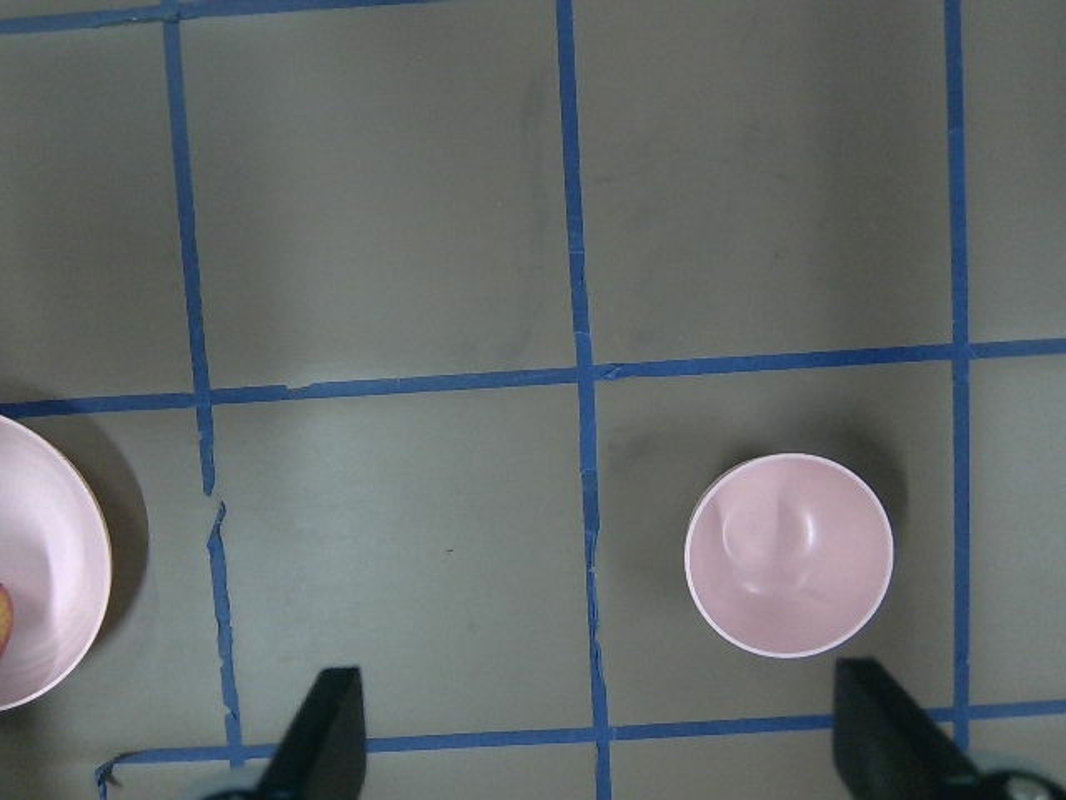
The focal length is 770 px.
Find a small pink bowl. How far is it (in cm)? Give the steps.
Location: (790, 534)
Opposite edges: (685, 555), (891, 555)
Apparent size = 891 - 685 = 206 px
Physical size: about 12.1 cm
Distance = focal length * physical size / apparent size = 770 * 12.1 / 206 = 45.2 cm
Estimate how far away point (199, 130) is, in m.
0.478
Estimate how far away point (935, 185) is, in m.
0.477
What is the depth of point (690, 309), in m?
0.487
